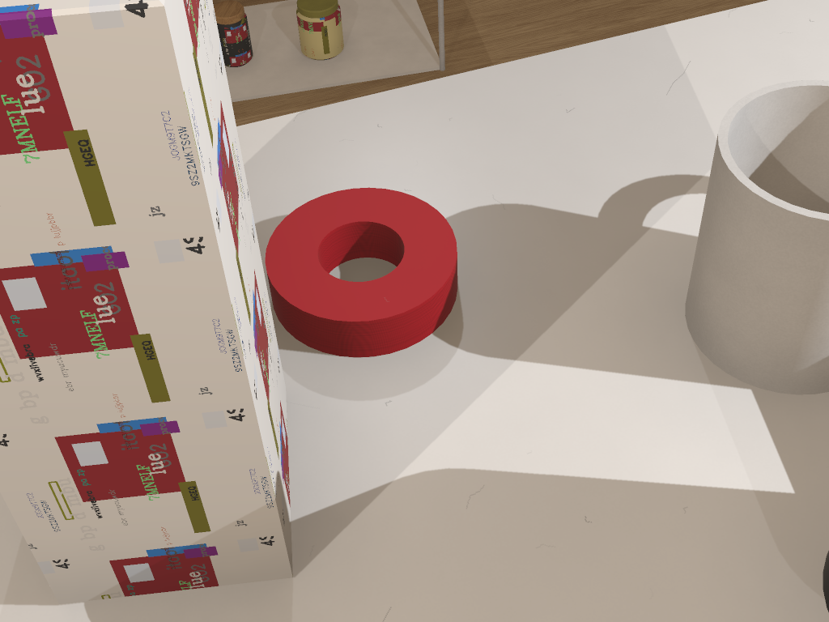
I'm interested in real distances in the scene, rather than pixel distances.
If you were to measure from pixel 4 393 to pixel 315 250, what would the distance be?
0.165m

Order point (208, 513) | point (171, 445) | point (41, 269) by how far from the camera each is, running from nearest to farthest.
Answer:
point (41, 269) → point (171, 445) → point (208, 513)

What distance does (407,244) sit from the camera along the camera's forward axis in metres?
0.426

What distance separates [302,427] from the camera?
39.4 centimetres

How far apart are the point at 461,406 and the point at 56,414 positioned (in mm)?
153

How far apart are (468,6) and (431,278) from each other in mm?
1935

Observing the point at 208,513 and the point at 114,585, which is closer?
the point at 208,513

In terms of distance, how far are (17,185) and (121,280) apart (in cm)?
3.3

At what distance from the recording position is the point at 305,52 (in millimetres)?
2136

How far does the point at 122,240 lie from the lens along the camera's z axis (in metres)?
0.247

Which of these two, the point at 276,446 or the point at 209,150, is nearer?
the point at 209,150

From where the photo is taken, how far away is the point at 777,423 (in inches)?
15.25

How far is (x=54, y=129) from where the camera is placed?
0.738 feet

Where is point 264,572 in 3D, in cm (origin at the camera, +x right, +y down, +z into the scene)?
(-4.5, 7.9, 34.9)

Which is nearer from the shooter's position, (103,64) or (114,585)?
(103,64)

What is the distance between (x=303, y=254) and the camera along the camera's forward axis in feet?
1.392

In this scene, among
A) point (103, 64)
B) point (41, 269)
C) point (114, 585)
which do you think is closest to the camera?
point (103, 64)

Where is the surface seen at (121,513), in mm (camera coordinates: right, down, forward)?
(-81, 56, 320)

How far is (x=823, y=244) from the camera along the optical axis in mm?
345

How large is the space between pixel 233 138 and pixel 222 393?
0.231ft

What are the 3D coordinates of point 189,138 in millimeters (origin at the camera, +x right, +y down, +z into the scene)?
(-45, -34, 230)

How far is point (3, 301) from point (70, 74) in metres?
0.064

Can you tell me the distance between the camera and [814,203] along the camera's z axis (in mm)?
418
